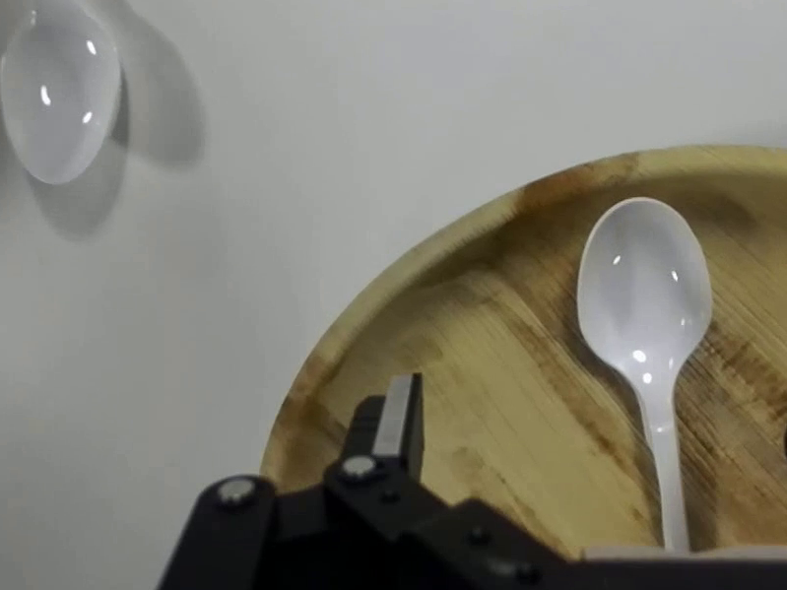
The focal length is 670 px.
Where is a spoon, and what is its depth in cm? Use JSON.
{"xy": [61, 59], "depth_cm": 19.9}
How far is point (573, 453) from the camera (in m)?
0.21
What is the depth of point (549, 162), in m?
0.20
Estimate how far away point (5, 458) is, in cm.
23.6
